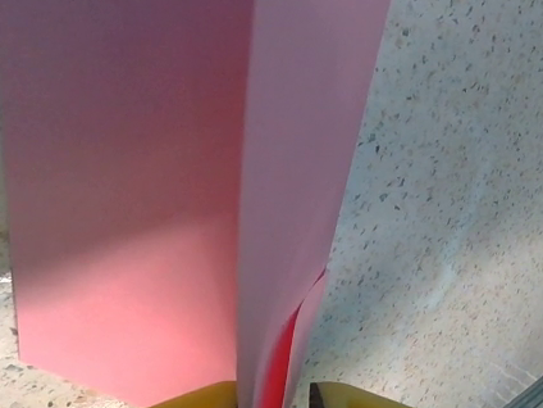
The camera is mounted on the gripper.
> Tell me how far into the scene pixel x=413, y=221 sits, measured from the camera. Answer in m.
Its depth is about 0.195 metres.
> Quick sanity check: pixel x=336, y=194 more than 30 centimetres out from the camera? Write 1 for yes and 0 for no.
0
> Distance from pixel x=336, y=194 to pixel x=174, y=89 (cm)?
approx 6.8 centimetres
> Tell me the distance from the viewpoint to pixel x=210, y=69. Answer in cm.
Depth: 10.4 centimetres.
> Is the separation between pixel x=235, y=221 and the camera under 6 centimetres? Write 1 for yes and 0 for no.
0
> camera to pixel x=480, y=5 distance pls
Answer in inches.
The depth is 6.5 inches.
